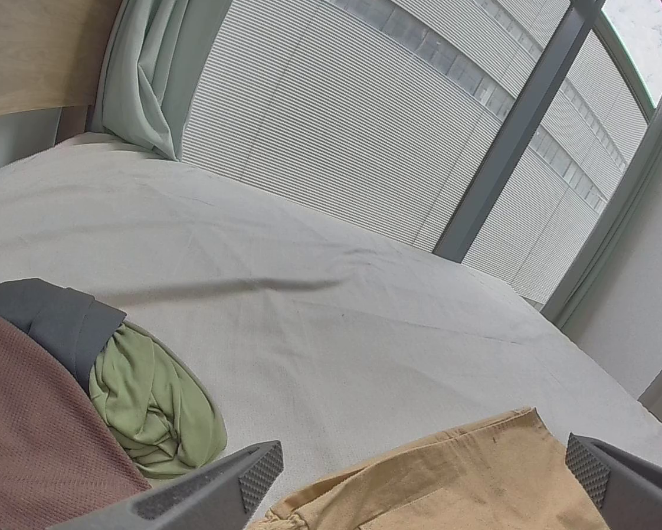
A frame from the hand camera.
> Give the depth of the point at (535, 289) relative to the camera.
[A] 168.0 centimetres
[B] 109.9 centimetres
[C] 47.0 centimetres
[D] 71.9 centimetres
A
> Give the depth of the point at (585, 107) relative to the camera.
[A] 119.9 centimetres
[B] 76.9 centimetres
A
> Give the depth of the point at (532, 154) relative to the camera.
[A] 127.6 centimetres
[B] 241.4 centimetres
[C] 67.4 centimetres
A
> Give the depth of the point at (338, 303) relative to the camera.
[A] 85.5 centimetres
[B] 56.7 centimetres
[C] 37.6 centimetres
B
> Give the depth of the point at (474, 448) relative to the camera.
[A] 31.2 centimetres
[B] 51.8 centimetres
A
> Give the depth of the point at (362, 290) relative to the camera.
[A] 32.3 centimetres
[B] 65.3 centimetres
B
